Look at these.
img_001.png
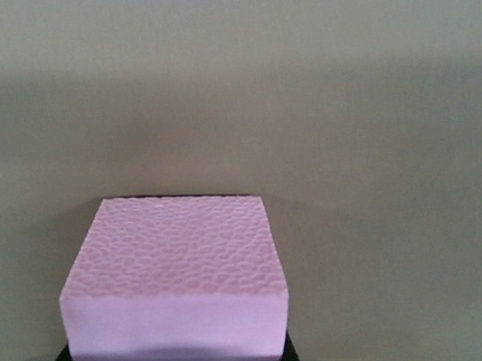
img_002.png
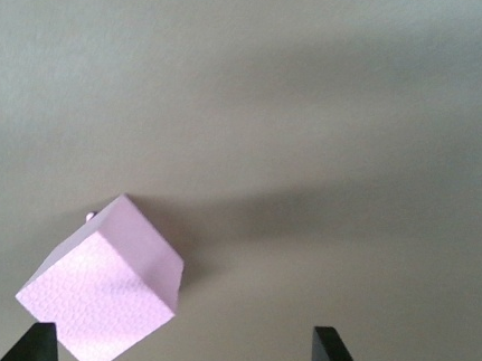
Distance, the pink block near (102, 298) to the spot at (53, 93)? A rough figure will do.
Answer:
5 inches
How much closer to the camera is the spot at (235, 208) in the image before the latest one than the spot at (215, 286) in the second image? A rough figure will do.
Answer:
5 inches
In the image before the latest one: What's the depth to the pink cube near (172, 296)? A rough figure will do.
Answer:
4 inches
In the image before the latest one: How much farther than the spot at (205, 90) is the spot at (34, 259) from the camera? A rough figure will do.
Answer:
1 inch
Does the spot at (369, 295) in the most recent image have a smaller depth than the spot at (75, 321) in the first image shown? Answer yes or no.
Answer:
No
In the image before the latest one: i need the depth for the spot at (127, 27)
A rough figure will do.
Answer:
5 inches
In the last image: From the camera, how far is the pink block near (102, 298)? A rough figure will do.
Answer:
8 inches
